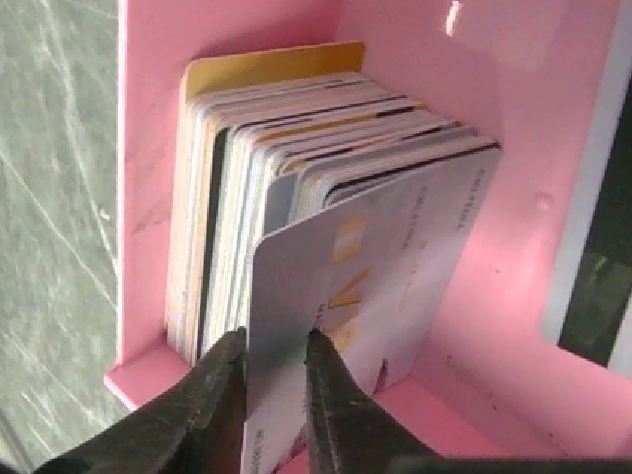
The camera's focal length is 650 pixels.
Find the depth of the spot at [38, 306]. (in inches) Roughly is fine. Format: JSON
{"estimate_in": 16}
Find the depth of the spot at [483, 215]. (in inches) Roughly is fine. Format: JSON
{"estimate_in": 7}
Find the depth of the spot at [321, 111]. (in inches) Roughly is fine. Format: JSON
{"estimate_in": 6}
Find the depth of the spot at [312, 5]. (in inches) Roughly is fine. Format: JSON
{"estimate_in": 7}
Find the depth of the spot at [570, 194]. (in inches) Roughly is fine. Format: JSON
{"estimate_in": 6}
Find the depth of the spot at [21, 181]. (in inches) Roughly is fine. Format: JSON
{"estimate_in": 14}
